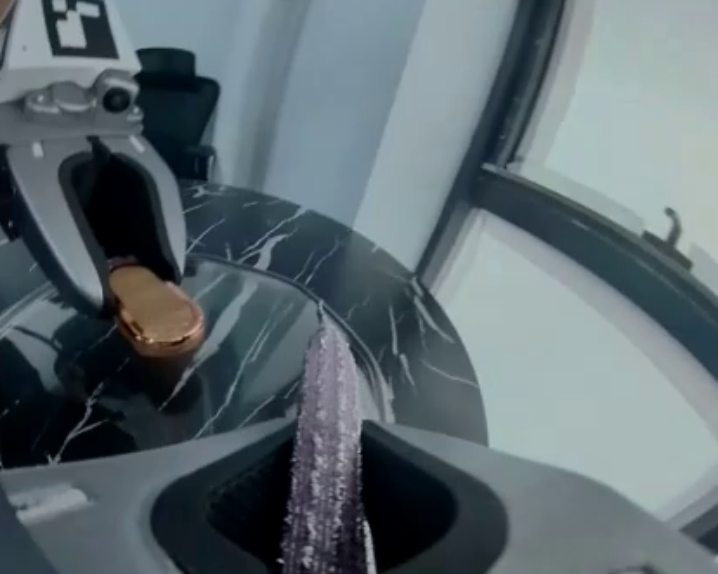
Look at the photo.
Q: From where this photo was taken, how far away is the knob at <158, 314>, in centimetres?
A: 10.2 cm
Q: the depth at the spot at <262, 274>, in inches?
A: 11.2 in
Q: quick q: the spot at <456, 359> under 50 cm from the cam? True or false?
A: true
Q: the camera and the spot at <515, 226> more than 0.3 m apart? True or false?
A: true
